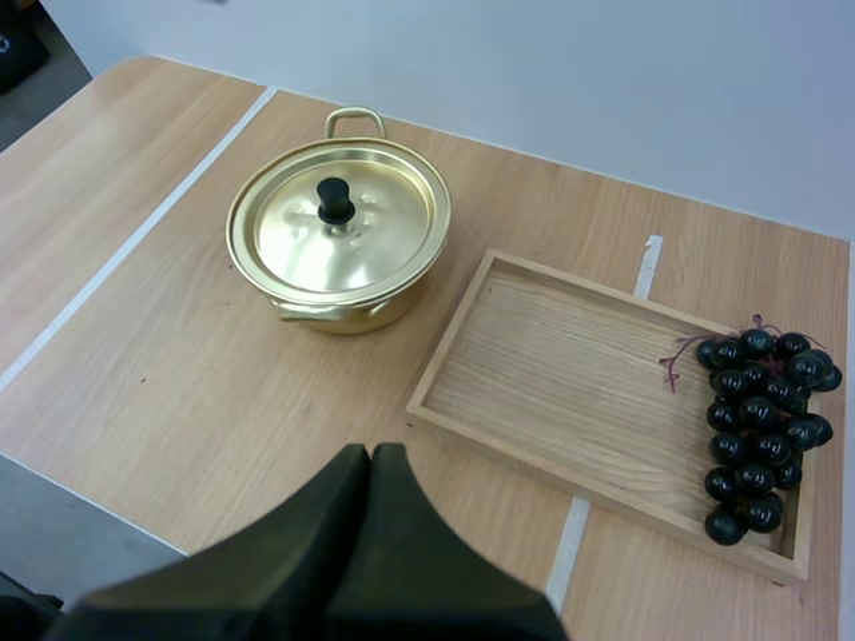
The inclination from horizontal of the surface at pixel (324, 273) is 5 deg.
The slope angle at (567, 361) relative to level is 1 deg.
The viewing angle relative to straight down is 32 deg.
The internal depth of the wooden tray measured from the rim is 16 mm.
